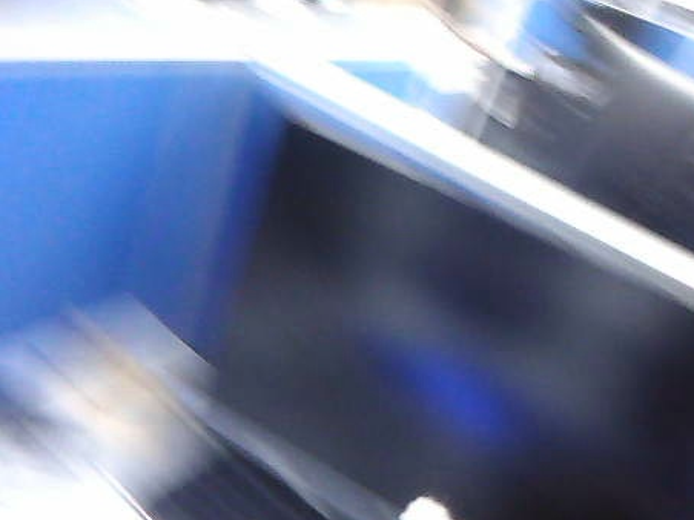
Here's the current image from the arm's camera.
Estimate the camera's range to the spot at <547, 131>. In cm, please. Number only.

96.3

Checking: how far is the spot at <220, 117> from my camera right now (cm)? Number only.

87.1

Please compare the spot at <610, 401> and the spot at <114, 417> and say which is nearer to the camera.

spot at <610, 401>

